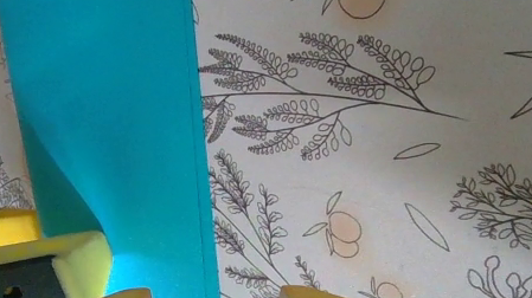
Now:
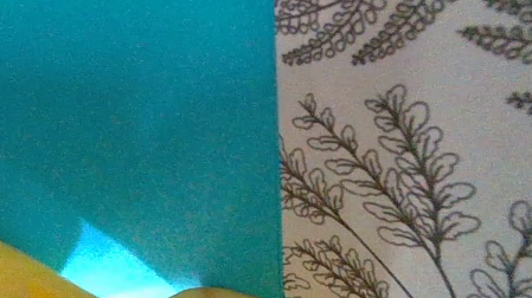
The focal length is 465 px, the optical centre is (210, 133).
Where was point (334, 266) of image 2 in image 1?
[218, 232]
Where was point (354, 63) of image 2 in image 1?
[208, 142]
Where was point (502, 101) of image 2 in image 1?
[246, 149]
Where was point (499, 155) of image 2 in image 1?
[251, 168]
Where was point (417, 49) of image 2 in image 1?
[223, 135]
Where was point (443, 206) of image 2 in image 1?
[243, 191]
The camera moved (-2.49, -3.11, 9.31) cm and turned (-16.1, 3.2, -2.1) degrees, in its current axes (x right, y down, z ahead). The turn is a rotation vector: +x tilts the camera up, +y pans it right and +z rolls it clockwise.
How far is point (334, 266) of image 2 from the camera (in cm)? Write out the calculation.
In image 1: (218, 232)
Lens distortion: small
With the camera's turn undone = (218, 232) rotated by (16.1, -3.2, 2.1) degrees = (191, 100)
Disparity in y = 100 - 266 = -166 px
Pixels from centre = 100 - 133 = -33 px
Depth = (focal length · move down - pixels from centre · move ahead) / disparity = (465 · (-3.11) - (-33) · 9.31) / (-166) = (-1446.15 - (-307.23)) / (-166) = -1138.92 / (-166) = 6.9 cm
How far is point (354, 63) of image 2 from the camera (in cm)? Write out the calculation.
In image 1: (208, 142)
Lens distortion: small
With the camera's turn undone = (208, 142) rotated by (16.1, -3.2, 2.1) degrees = (183, 8)
Disparity in x = 183 - 354 = -171 px
Pixels from centre = 183 - 210 = -27 px
Depth = (focal length · move right - pixels from centre · move ahead) / disparity = (465 · (-2.49) - (-27) · 9.31) / (-171) = (-1157.85 - (-251.37)) / (-171) = -906.48 / (-171) = 5.3 cm
